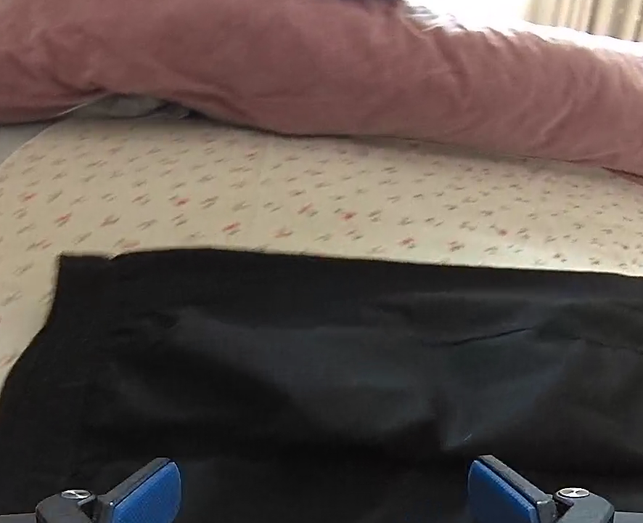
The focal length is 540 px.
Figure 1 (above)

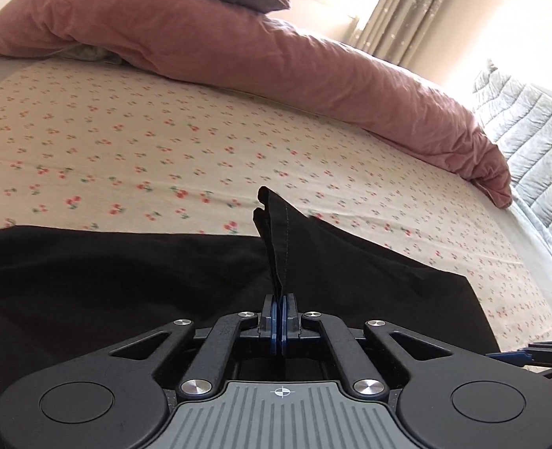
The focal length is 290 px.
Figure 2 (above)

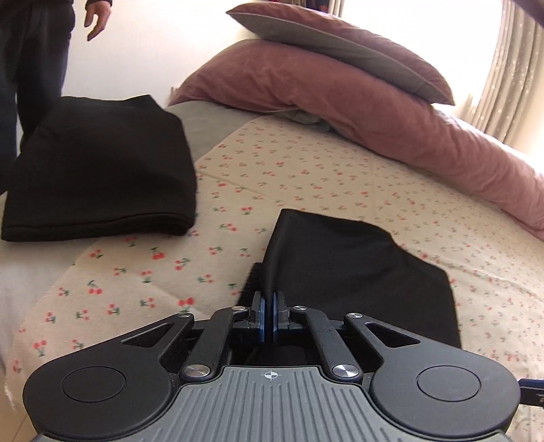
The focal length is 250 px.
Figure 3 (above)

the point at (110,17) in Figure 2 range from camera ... 15 in
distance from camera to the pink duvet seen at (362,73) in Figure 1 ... 24 in
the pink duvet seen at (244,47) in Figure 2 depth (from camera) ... 19 in
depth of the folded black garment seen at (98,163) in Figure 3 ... 9 in
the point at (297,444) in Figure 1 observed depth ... 11 in
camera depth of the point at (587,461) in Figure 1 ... 11 in
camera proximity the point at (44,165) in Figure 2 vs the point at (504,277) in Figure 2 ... The point at (44,165) in Figure 2
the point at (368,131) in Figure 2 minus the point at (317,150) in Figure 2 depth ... 8 in
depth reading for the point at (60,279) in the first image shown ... 14 in
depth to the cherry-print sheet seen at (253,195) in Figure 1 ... 20 in
